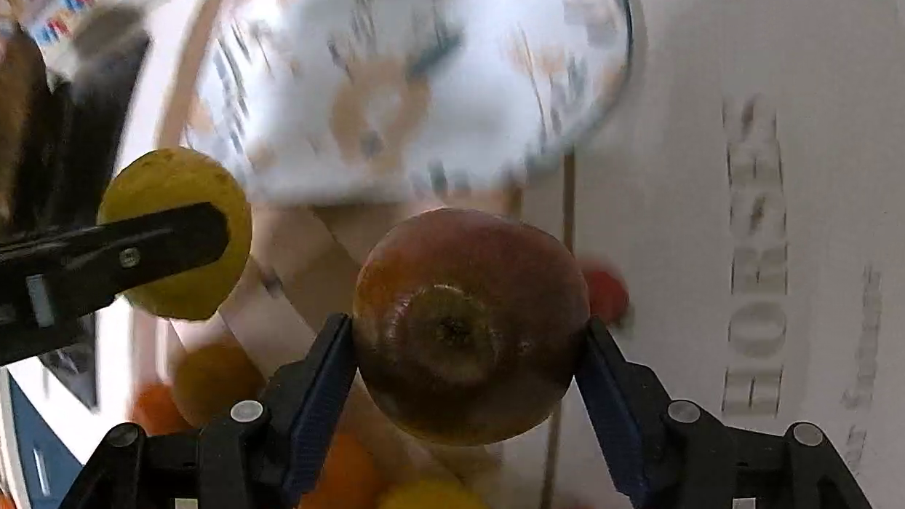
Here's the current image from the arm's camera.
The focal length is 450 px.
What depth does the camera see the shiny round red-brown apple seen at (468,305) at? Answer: It's about 9.3 cm away.
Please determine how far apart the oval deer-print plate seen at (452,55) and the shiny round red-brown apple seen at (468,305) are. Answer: It comes to 16.1 cm.
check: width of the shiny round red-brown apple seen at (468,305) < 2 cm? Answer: no
